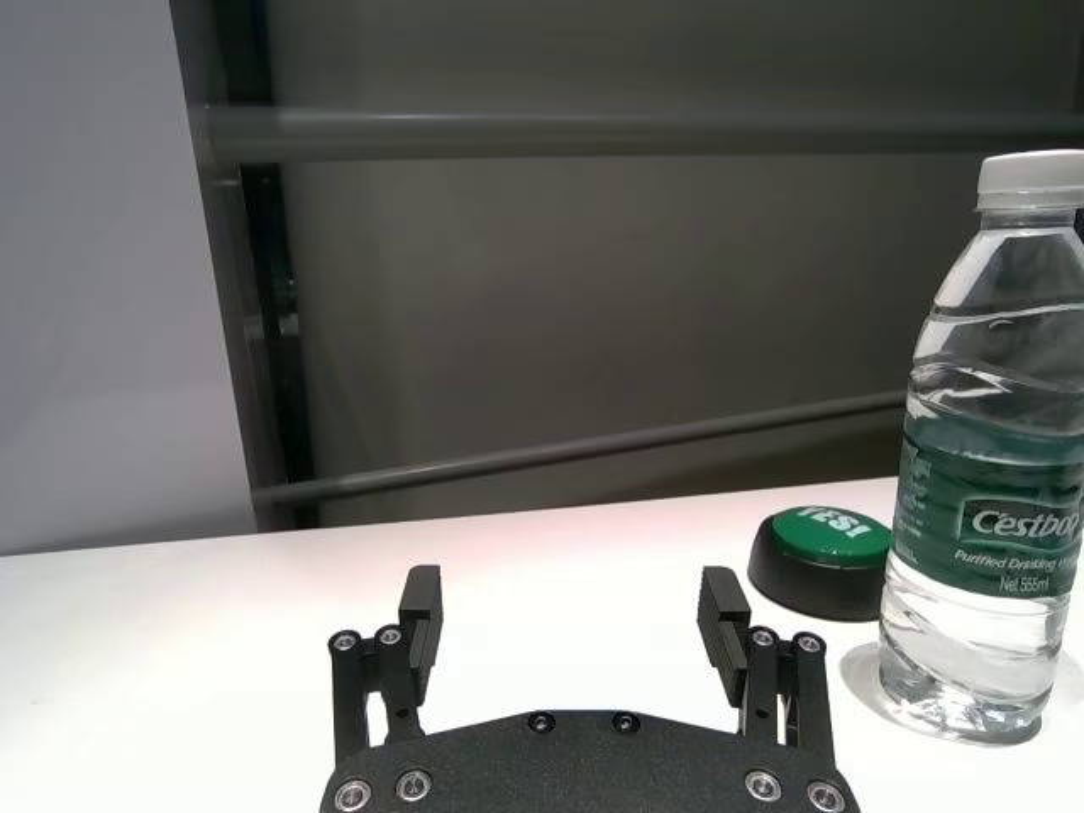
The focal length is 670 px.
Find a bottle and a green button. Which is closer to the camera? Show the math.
Bottle: at (979, 571), depth ≈ 24.8 cm
Green button: at (822, 534), depth ≈ 37.2 cm
Compare the depths: 24.8 < 37.2
Closer to the camera: bottle
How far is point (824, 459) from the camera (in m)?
1.123
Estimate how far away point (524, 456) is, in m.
0.810
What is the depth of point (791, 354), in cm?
107.0
